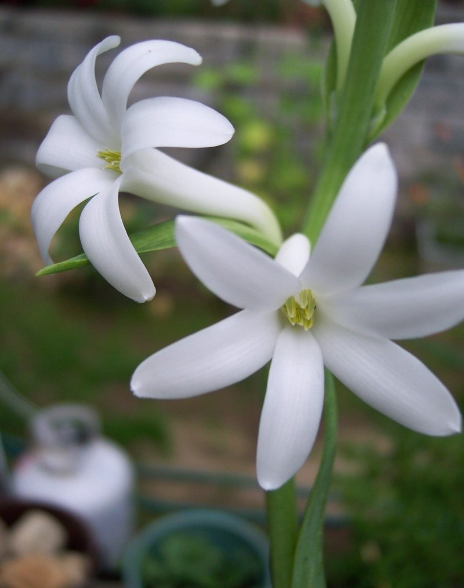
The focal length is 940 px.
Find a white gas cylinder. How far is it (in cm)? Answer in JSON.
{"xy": [80, 475], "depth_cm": 239.9}
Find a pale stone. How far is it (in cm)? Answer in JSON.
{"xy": [37, 534], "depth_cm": 212.5}
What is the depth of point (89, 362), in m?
3.336
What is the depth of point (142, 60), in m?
1.159
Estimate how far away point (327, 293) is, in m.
1.116
